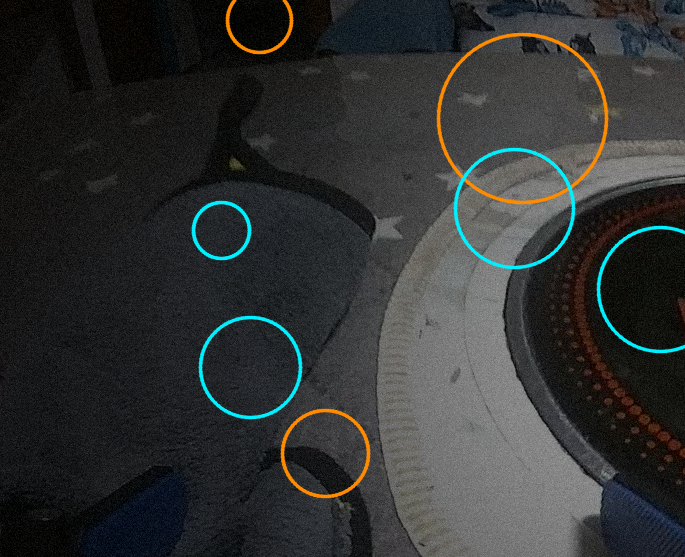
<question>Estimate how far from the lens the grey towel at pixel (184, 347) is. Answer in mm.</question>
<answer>about 157mm</answer>
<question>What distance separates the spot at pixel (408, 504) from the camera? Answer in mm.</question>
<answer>about 150mm</answer>
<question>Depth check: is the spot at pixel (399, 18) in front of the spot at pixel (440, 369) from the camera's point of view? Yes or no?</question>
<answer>no</answer>
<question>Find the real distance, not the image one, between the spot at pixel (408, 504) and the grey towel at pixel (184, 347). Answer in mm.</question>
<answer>about 67mm</answer>
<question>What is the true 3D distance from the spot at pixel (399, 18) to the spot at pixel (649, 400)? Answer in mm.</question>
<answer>about 1208mm</answer>
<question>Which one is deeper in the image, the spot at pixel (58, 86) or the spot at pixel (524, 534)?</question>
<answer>the spot at pixel (58, 86)</answer>
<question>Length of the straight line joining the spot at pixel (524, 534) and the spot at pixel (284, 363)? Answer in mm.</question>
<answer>about 78mm</answer>
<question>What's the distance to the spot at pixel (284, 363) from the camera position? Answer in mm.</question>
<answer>about 177mm</answer>
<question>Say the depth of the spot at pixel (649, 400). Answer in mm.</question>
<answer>about 168mm</answer>
